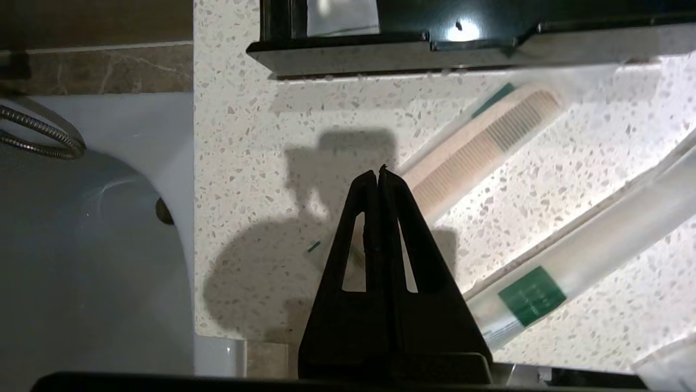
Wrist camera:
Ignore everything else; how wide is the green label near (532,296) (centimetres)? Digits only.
2.7

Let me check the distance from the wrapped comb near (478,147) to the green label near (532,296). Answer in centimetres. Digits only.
8.5

